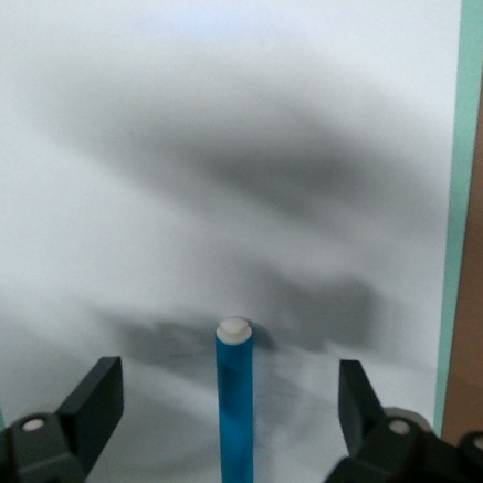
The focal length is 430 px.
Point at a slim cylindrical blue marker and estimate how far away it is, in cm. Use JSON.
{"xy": [233, 395], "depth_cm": 18.4}
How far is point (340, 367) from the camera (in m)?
0.14
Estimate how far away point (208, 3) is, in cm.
15.6
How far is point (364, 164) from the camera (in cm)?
16.7
